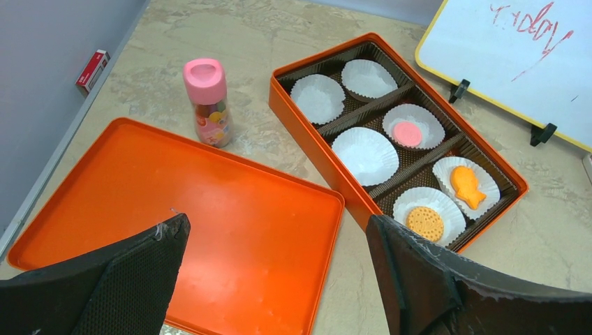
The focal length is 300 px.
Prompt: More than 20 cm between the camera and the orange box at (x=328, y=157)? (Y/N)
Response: Y

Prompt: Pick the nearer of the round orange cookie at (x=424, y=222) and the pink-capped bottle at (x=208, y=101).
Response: the pink-capped bottle

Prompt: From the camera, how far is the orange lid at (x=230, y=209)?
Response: 36.7 cm

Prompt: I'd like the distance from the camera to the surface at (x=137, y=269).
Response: 10.0 cm

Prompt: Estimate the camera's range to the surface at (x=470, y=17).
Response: 46.0 cm

